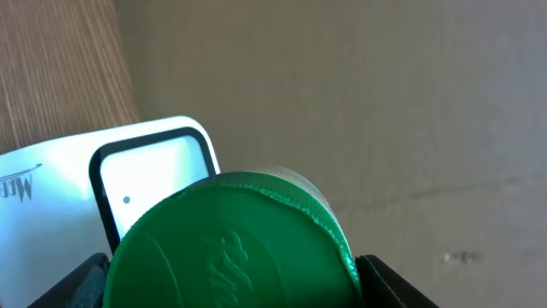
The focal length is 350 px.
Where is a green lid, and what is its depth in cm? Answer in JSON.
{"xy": [234, 265], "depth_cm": 7.8}
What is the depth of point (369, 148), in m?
0.257
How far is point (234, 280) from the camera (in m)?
0.078
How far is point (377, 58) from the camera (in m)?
0.254
